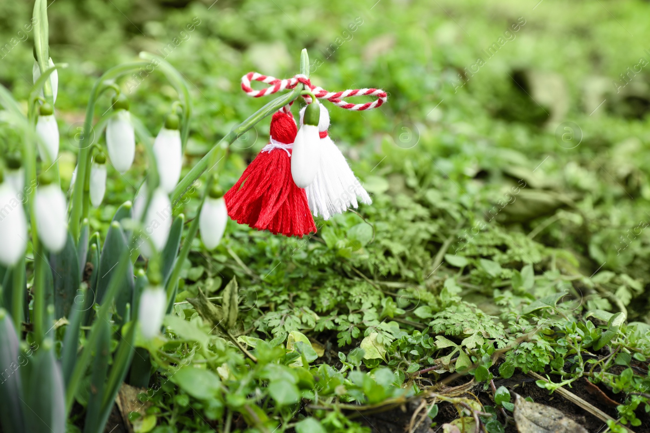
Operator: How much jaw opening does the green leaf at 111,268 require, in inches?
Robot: 0.4in.
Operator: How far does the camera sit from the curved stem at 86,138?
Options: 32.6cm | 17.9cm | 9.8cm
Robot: 17.9cm
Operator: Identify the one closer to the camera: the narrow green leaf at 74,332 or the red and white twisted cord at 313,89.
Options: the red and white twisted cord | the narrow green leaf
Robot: the narrow green leaf
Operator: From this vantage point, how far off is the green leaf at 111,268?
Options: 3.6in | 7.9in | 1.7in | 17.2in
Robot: 7.9in
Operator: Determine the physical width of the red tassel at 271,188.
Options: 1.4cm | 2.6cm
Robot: 2.6cm
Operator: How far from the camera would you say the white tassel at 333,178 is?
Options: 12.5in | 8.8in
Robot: 8.8in
